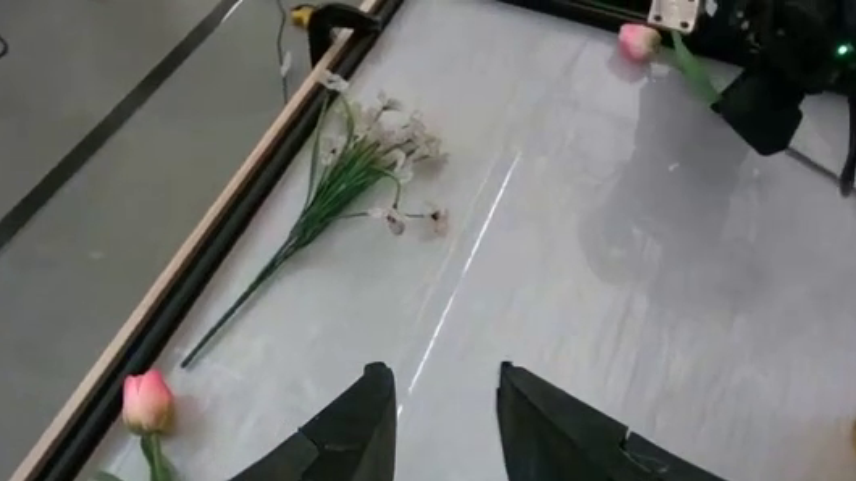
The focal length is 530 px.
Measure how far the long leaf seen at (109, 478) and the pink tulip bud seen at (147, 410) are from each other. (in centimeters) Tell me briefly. approx 5.6 cm
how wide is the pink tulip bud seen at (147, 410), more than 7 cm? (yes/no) No
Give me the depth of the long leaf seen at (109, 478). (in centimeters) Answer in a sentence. I'd say 36.4 cm.
